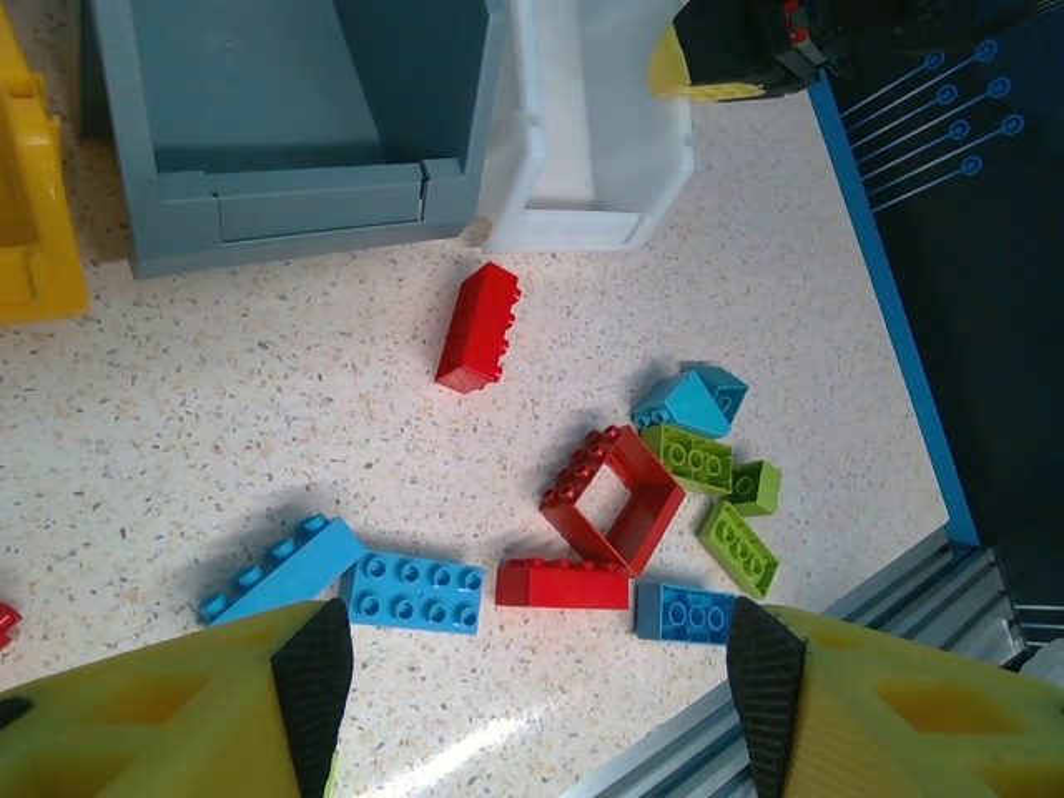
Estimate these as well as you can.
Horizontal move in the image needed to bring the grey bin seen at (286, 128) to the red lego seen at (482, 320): right.
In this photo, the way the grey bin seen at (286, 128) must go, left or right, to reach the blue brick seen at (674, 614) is right.
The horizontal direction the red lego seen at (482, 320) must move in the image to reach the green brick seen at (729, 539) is right.
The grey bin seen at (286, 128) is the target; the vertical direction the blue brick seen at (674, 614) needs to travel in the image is up.
